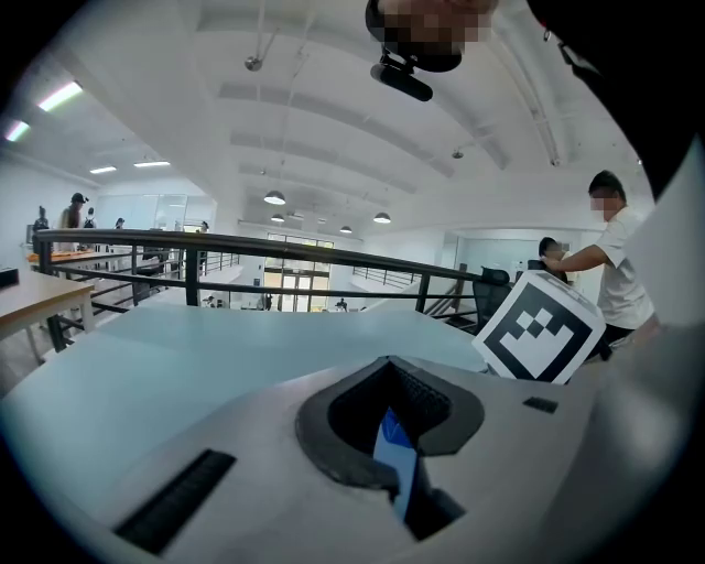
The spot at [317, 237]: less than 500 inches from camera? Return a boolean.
True
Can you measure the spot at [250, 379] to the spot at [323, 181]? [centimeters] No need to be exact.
572
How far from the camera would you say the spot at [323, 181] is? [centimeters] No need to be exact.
485
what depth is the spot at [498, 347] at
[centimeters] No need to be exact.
8
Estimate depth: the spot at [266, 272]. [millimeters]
6335
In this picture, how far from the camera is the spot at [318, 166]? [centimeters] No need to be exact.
416
